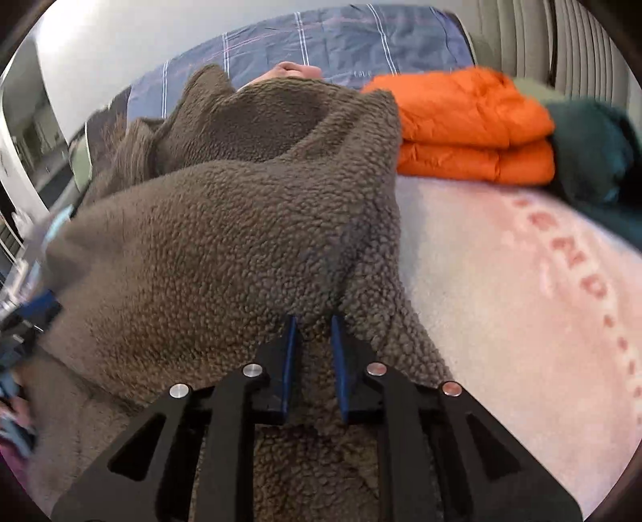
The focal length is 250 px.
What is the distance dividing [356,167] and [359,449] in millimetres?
150

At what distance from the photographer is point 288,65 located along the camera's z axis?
0.821ft

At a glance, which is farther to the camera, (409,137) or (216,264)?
(409,137)

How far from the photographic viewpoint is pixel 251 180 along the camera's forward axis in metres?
0.14

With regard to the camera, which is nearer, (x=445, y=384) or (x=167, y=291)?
(x=445, y=384)

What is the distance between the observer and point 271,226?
12.6 centimetres

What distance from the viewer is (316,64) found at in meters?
0.71

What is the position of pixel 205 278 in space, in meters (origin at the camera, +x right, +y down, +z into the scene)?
(-0.062, 0.010, 0.124)

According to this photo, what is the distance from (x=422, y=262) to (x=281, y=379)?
0.390ft

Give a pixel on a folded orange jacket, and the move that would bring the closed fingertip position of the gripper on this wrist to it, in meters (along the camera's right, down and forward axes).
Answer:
(474,129), offset (0.140, -0.156, 0.040)

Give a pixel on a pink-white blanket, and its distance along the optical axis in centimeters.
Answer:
(522, 289), 12.0 centimeters

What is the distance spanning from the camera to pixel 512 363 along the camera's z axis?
98 mm

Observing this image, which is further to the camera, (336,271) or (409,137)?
(409,137)

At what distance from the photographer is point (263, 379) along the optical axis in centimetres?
7.4

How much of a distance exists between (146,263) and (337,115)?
16.8cm

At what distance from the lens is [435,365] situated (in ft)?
0.33

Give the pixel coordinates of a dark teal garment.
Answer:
(594,161)

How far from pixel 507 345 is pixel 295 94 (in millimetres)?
247

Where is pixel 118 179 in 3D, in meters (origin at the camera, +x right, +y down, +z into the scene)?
(-0.276, -0.112, 0.242)

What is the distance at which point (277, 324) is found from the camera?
0.12 meters
